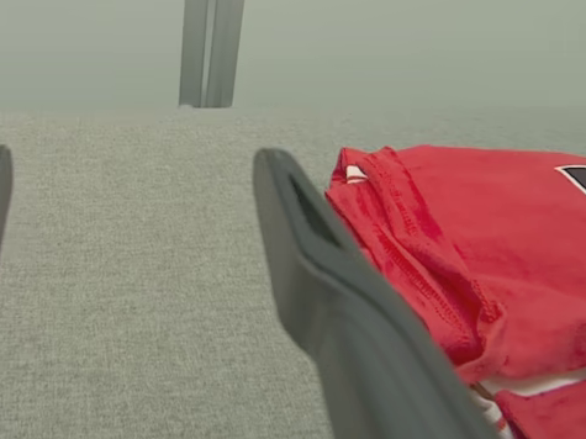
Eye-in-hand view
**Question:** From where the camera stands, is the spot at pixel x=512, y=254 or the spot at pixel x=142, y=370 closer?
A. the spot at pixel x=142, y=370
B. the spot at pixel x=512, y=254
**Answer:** A

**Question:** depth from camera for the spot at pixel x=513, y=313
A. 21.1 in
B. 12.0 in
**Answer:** B

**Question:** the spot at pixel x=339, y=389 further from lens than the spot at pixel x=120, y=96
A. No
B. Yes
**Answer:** A

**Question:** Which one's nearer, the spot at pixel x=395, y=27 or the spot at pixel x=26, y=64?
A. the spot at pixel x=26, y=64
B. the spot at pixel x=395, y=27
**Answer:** A

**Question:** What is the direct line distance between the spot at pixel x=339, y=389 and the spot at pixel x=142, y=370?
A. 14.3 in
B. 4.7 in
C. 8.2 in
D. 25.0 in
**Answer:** C

